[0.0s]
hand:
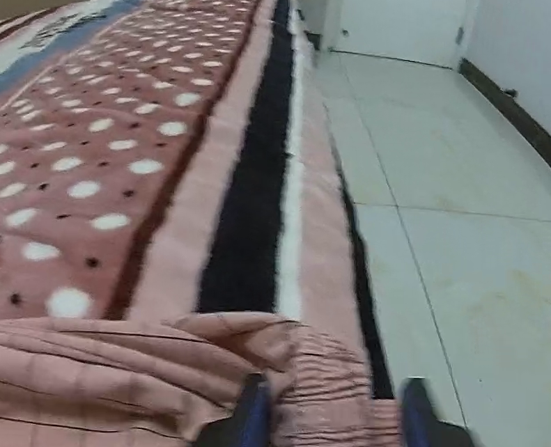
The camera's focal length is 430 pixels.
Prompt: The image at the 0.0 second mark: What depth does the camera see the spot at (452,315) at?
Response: 849mm.

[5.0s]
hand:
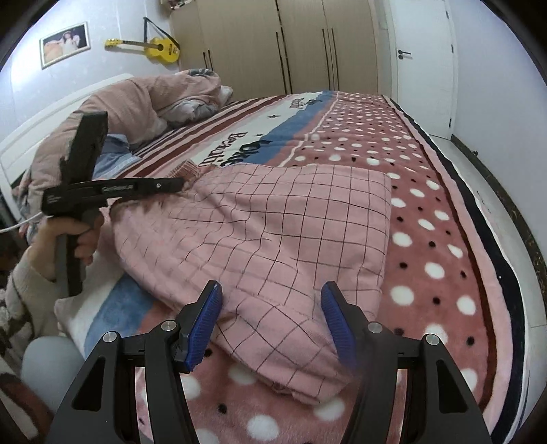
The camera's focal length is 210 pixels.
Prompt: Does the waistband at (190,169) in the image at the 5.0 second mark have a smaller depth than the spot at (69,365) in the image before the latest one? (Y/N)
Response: N.

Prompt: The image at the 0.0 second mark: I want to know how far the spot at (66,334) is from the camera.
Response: 134mm.

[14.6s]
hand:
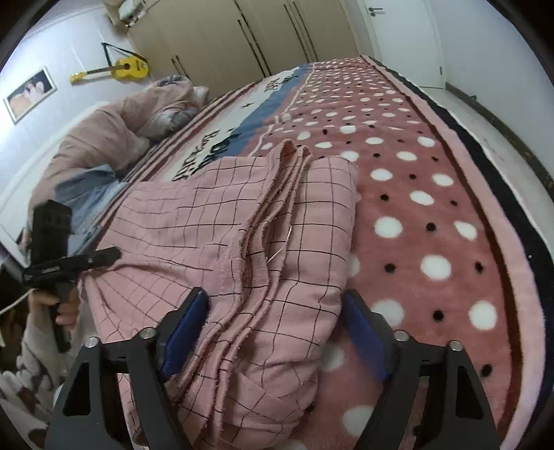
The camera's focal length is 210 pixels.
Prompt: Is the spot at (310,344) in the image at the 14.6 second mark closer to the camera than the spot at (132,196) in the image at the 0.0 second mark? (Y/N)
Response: Y.

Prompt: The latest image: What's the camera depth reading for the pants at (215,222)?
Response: 143mm.

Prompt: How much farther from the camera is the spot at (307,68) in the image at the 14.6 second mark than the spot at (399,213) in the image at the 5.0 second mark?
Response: 591mm.

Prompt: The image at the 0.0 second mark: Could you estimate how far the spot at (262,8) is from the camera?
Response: 737mm.

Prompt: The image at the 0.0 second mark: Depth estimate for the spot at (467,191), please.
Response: 1265mm.

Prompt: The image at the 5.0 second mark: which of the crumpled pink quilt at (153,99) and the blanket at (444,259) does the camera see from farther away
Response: The crumpled pink quilt.

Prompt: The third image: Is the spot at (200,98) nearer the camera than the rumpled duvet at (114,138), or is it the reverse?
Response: The rumpled duvet at (114,138).

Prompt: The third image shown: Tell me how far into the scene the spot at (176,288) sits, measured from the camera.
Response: 144mm.

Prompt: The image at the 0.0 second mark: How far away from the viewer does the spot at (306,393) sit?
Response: 115mm.

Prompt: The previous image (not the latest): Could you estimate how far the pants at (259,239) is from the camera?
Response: 157mm.

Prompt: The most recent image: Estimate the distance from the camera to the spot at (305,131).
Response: 265mm.

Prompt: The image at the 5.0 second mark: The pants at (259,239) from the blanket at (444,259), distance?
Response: 164mm.

